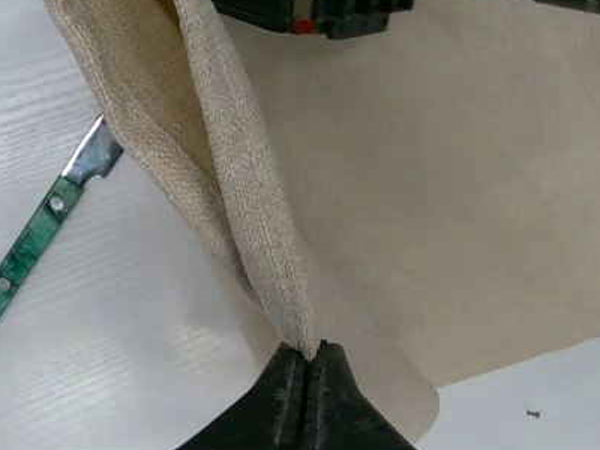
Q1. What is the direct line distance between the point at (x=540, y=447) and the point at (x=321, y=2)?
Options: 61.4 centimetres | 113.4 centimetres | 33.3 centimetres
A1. 33.3 centimetres

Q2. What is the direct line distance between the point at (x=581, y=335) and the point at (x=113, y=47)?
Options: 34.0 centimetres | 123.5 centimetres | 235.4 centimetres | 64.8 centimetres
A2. 34.0 centimetres

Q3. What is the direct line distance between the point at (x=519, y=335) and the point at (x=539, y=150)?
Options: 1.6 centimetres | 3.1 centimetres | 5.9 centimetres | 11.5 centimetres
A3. 11.5 centimetres

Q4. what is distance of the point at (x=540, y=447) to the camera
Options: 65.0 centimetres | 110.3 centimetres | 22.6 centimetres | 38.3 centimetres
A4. 38.3 centimetres

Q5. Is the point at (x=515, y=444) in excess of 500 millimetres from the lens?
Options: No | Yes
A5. No

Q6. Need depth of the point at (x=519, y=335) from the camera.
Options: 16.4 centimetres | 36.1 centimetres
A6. 36.1 centimetres

